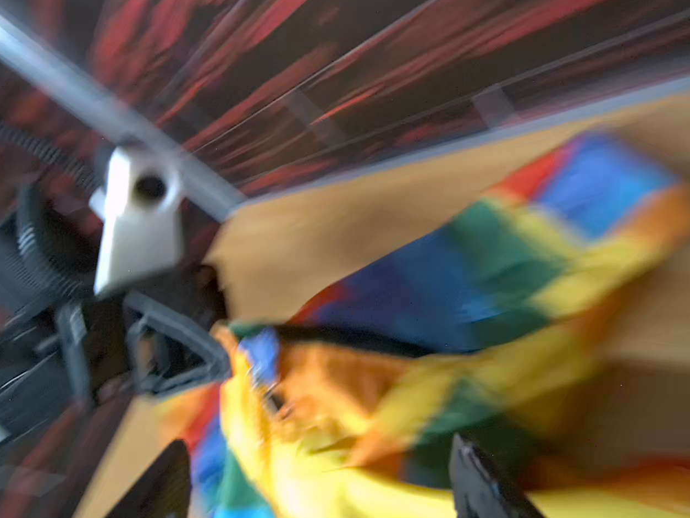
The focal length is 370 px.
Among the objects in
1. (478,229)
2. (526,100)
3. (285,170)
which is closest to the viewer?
(478,229)

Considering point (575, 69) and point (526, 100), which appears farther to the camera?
point (526, 100)

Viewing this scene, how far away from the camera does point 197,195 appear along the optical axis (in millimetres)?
844

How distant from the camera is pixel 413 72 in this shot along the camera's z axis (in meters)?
0.404

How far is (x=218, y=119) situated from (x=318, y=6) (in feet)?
1.045

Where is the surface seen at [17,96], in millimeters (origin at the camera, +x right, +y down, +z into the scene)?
(-617, -285, 623)

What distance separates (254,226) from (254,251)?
0.235 feet

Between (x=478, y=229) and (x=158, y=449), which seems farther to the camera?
(x=158, y=449)

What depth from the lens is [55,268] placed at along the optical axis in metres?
0.213

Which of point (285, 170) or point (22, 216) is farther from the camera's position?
point (285, 170)

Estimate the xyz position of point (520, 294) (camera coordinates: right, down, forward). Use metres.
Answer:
(0.118, 0.022, 0.267)

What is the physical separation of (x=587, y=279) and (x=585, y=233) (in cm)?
2.9

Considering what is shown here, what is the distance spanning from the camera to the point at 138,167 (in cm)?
19.0

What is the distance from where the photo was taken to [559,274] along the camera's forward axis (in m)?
0.259

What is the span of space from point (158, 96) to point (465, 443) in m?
0.718

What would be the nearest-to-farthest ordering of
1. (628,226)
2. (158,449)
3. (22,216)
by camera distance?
(22,216) < (628,226) < (158,449)

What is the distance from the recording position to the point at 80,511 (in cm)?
70.1

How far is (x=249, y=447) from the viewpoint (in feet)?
0.612

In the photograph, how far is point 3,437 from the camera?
257mm

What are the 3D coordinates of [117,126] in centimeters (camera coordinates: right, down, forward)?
(-47.6, -25.8, 71.6)

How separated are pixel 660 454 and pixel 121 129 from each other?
2.901ft

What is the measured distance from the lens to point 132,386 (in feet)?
0.734

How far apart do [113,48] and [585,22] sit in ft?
2.038
